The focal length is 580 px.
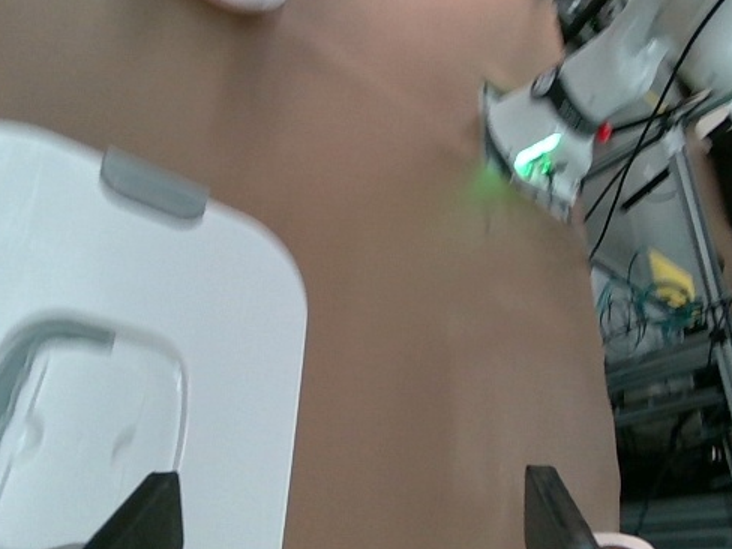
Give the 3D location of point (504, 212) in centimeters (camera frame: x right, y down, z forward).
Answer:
(21.1, -9.5, 87.3)

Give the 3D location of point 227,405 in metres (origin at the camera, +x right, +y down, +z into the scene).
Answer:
(-0.084, 0.080, 0.361)

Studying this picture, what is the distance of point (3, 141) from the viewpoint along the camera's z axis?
34.5cm

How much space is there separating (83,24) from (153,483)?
542mm

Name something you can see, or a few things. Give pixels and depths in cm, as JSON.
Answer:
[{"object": "lid", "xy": [89, 315], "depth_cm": 33.6}]

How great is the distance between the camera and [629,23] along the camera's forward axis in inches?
29.66

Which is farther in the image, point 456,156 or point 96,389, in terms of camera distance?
point 456,156

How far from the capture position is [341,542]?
20.79 inches

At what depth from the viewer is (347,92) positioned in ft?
2.478

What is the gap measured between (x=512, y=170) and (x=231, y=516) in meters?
0.724

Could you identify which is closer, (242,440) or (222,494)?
(222,494)

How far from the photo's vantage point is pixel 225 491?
333mm

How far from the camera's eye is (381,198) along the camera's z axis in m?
0.715

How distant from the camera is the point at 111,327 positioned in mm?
338

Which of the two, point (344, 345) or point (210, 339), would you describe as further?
point (344, 345)

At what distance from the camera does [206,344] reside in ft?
1.213

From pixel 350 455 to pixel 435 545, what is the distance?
13.5cm

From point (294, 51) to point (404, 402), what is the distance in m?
0.446
